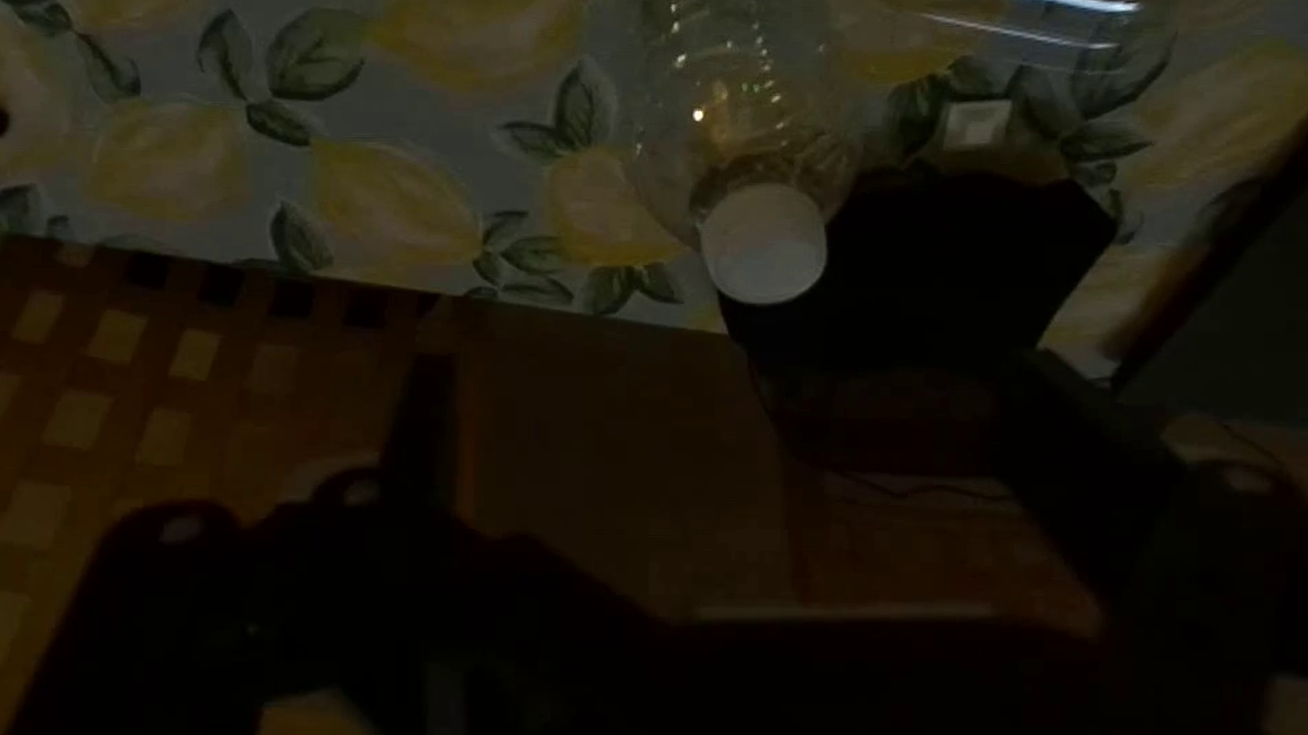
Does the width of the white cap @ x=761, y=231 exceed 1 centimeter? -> yes
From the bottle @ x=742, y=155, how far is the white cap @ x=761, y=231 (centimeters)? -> 1.9 centimeters
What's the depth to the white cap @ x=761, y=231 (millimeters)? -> 223 millimeters
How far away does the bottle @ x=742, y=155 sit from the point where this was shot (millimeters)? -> 231 millimeters
